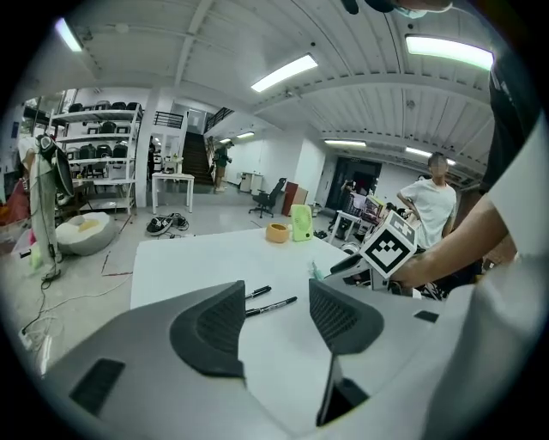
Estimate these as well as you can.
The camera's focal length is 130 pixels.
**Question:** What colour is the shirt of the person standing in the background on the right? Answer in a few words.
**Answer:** White

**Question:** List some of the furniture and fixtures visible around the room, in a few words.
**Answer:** Shelves, tables, office chair, staircase, ceiling lights

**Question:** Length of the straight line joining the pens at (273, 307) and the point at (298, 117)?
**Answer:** Just about 4.06 m.

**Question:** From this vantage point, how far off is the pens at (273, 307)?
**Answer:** It's roughly 0.22 m from the lens.

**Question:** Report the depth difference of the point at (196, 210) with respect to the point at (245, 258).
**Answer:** It's 2.18 m farther away.

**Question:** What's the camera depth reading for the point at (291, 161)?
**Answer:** 3.57 m.

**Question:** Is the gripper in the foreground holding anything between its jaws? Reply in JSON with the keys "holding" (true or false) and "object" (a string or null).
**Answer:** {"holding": false, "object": null}

